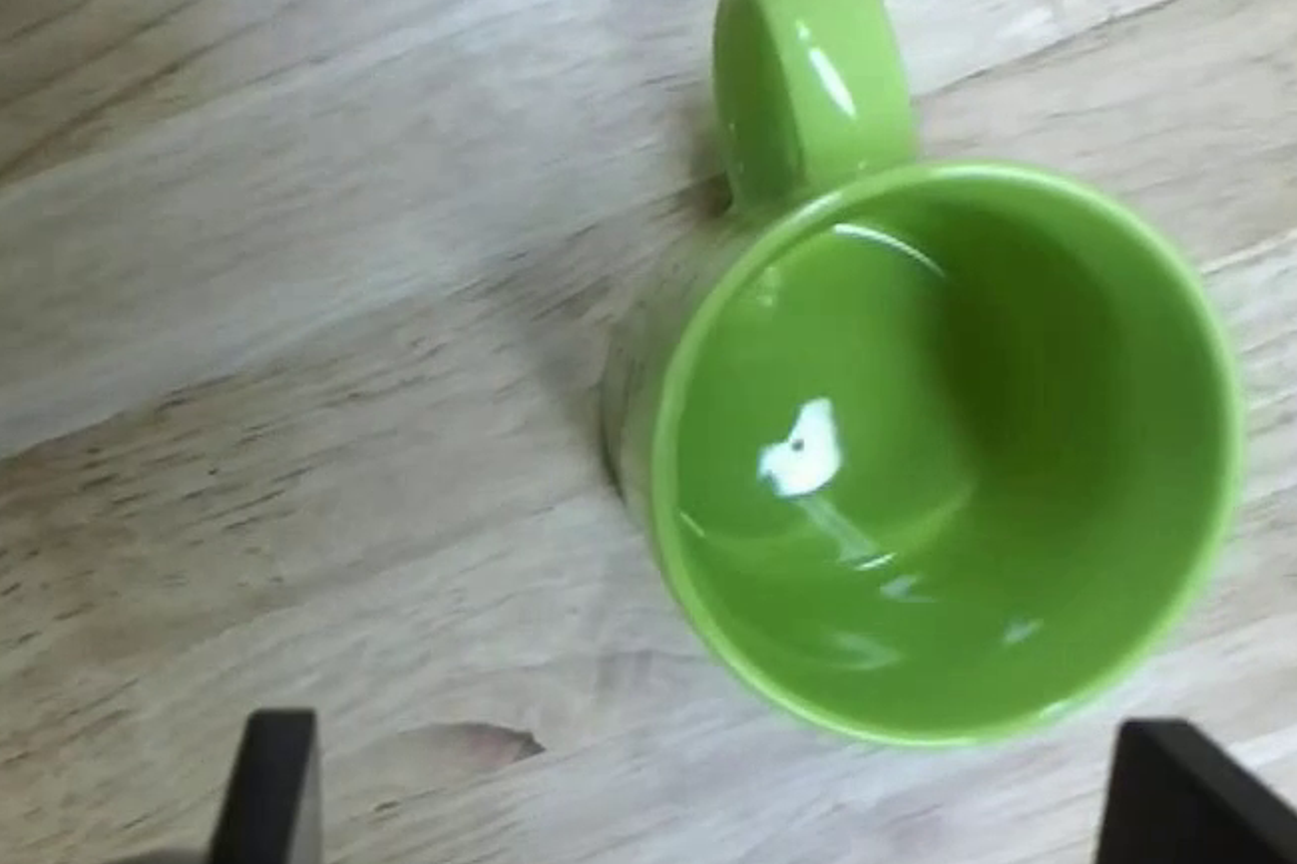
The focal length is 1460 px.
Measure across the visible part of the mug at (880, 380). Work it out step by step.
Real size ≈ 7.9 cm
Edge pixels: (679, 604), (1063, 178)
Apparent size = √((1063 − 679)² + (604 − 178)²) = 574 px
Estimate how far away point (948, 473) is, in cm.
29.6
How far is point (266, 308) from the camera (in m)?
0.304
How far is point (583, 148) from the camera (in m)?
0.294
